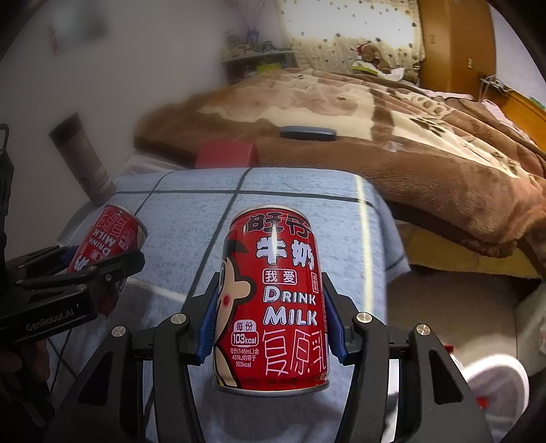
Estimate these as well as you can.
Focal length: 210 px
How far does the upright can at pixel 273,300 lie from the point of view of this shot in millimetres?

73

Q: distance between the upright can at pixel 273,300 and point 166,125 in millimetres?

700

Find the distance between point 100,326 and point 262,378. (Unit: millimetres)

223

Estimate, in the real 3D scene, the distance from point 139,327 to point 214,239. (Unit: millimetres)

127

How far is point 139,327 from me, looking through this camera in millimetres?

162

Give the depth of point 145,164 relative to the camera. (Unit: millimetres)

489

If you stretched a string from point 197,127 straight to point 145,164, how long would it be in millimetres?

195

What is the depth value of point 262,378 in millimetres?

59

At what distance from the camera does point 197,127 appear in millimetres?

569

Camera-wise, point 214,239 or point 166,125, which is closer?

point 214,239

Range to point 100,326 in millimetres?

161

